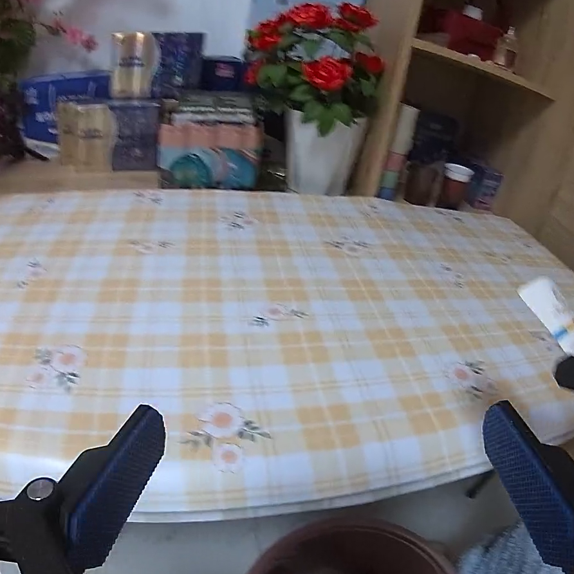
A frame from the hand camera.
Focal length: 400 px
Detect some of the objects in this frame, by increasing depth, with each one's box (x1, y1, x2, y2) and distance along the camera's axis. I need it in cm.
1. red flower bouquet: [246, 3, 385, 136]; 61.5 cm
2. blue package: [19, 70, 110, 157]; 72.9 cm
3. blue package: [151, 33, 205, 98]; 74.8 cm
4. glass bottle: [492, 26, 519, 71]; 75.7 cm
5. white vase: [286, 109, 367, 196]; 78.3 cm
6. blue package: [200, 57, 245, 92]; 82.6 cm
7. blue package: [407, 111, 459, 165]; 105.4 cm

